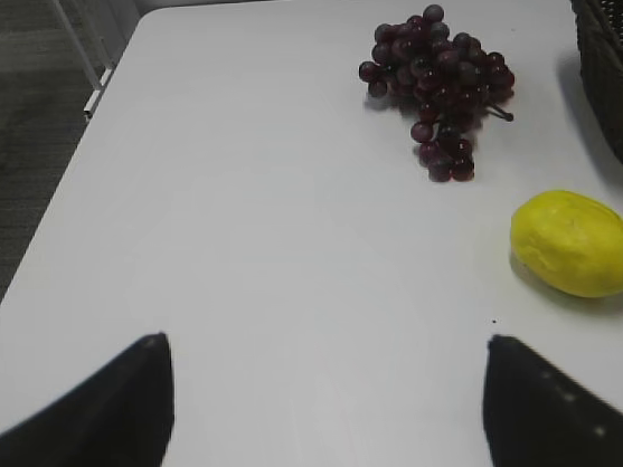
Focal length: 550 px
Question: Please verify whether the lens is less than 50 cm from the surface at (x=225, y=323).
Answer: yes

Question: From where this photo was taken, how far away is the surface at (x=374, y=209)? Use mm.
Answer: 429 mm

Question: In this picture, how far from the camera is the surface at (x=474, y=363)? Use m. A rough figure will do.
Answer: 0.34 m

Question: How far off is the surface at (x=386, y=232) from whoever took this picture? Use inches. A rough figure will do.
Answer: 16 in

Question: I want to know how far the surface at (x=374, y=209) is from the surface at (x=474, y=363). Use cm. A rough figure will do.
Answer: 14 cm

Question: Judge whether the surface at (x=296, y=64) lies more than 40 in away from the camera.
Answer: no

